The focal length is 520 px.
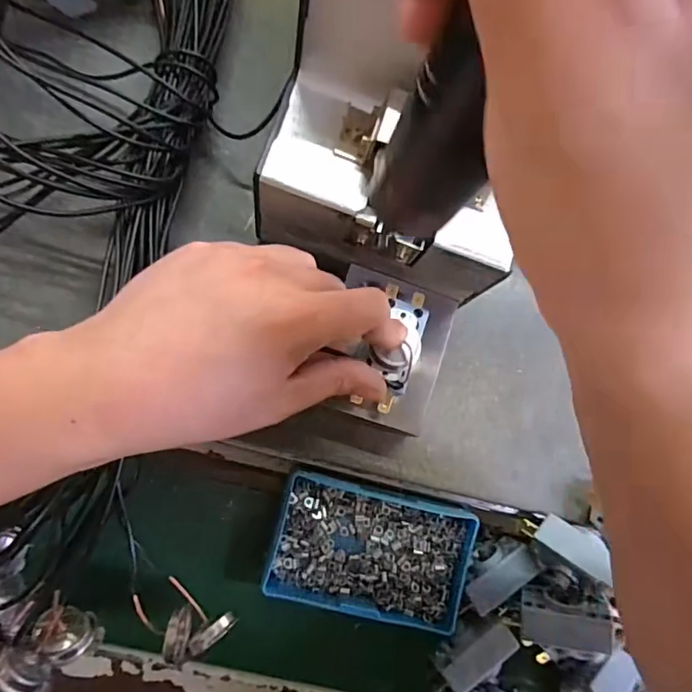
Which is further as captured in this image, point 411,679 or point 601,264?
point 411,679

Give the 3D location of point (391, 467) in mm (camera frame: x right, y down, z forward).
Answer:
(26, 71, 301)

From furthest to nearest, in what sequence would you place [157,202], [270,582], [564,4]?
[270,582] > [157,202] > [564,4]

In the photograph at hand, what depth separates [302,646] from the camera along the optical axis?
0.999ft

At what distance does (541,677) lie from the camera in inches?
12.65

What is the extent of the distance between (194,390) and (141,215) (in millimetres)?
127

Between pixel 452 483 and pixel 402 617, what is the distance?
0.273 ft

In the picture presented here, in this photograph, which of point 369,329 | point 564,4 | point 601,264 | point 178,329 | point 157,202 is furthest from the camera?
point 157,202

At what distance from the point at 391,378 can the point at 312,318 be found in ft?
0.25

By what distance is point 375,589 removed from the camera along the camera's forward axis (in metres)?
0.31

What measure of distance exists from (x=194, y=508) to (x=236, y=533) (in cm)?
3.0

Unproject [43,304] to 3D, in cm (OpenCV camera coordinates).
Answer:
(-15.8, -2.2, 27.1)

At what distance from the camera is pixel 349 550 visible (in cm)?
31.4

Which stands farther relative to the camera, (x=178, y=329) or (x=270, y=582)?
(x=270, y=582)

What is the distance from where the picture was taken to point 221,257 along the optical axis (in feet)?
0.69

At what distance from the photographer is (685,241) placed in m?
0.09

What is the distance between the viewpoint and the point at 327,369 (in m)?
0.23

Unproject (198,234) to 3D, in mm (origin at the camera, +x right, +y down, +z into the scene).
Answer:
(-90, -68, 314)

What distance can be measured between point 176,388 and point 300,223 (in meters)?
0.12

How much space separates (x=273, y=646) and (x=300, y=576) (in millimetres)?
42

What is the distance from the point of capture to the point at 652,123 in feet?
0.24

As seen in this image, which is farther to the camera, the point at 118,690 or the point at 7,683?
the point at 118,690

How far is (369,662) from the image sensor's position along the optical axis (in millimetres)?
311
